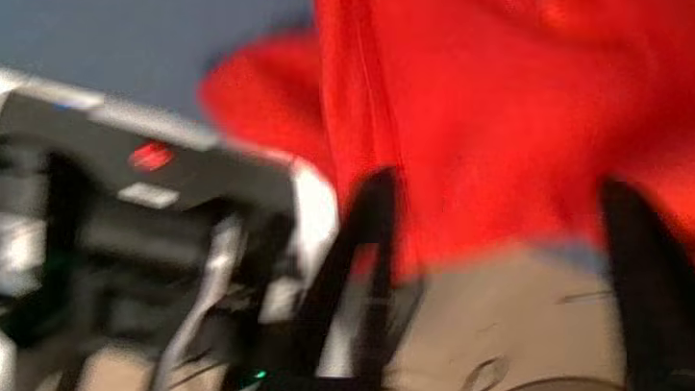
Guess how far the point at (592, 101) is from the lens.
approx. 163 millimeters

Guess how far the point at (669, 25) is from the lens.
approx. 148 millimeters

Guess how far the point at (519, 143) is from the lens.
approx. 174 millimeters

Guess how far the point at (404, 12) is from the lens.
approx. 165 millimeters

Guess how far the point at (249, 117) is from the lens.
approx. 207 millimeters

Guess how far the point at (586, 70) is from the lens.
approx. 160 millimeters

